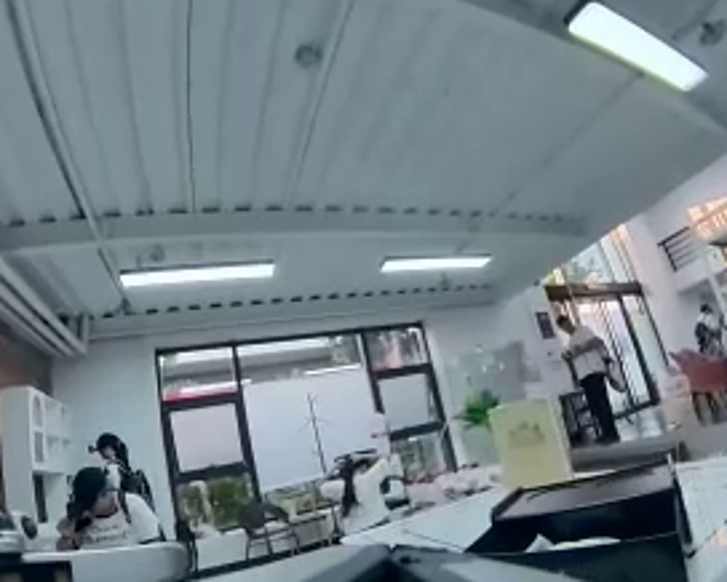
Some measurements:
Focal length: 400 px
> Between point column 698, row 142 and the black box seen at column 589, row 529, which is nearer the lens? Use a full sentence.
For the black box seen at column 589, row 529 versus point column 698, row 142, closer to the camera is the black box seen at column 589, row 529.
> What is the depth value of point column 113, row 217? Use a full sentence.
Measured from the camera, point column 113, row 217 is 2825 mm away.
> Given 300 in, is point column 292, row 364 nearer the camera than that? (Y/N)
Y
